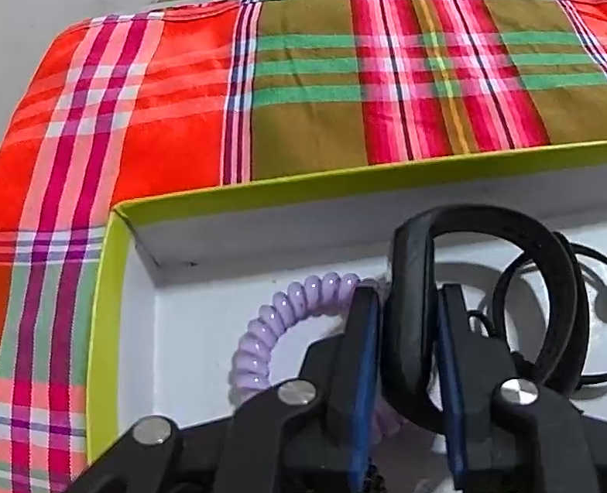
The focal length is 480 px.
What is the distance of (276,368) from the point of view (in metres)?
0.133

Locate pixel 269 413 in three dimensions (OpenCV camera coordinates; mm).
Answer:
(-7, 29, 78)

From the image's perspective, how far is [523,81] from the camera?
16.9cm

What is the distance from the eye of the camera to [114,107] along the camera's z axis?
0.606 feet

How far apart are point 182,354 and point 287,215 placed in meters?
0.053

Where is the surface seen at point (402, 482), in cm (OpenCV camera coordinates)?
(2.3, 6.3, 11.4)

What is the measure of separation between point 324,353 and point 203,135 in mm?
104

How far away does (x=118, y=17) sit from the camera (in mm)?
214

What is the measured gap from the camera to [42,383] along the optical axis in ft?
0.446

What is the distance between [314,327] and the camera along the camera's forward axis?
0.137m

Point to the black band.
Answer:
(493, 227)

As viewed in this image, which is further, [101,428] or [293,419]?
[101,428]

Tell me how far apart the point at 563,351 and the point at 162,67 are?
7.37 inches

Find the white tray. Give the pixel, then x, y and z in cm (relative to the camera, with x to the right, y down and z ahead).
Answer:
(180, 265), at (-3.9, 0.7, 14.7)

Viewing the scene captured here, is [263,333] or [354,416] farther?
[263,333]

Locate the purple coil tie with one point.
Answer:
(288, 304)

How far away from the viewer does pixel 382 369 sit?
0.111 meters

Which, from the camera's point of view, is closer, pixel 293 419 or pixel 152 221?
pixel 293 419

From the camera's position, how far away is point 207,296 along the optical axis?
14.6cm

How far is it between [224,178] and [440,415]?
10.4 cm
